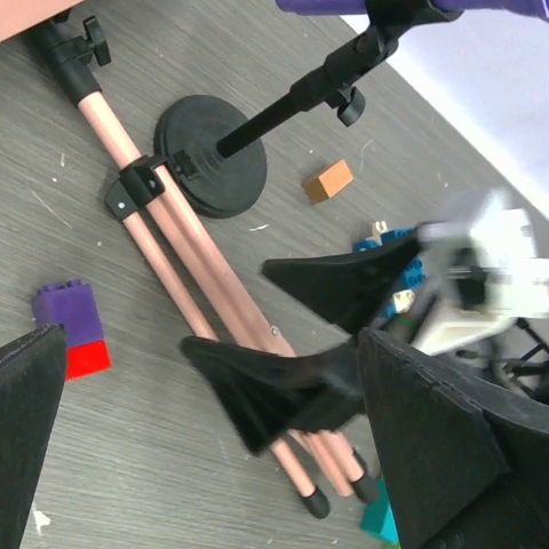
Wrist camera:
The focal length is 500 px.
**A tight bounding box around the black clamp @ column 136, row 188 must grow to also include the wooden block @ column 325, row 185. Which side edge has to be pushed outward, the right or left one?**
Right.

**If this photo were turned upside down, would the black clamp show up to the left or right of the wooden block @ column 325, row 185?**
Right.

